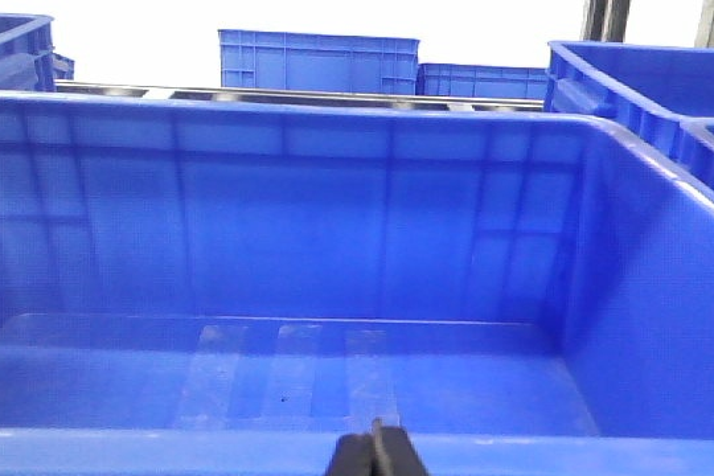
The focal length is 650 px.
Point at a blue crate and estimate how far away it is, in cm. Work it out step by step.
Location: (257, 58)
Edges: (222, 58), (416, 67)
Size in pixels = sqrt((416 - 222)^2 + (67 - 58)^2) = 194 px
Actual size: about 42.4 cm
Depth = focal length * actual size / size in pixels = 650 * 42.4 / 194 = 142.1 cm
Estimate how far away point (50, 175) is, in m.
0.429
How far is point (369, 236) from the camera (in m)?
0.460
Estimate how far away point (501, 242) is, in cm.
46.8
